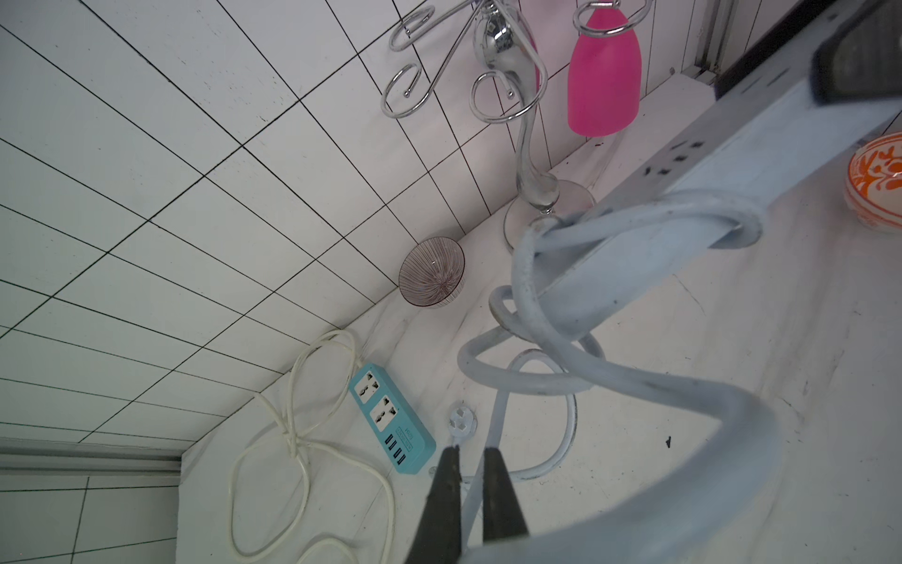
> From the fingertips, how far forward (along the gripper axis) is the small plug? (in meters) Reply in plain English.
Along the gripper's pointing direction, the small plug lies ahead of the fingertips by 0.230 meters.
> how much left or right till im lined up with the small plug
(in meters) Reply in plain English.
To be in line with the small plug, the fingertips should slide 0.006 meters to the left.
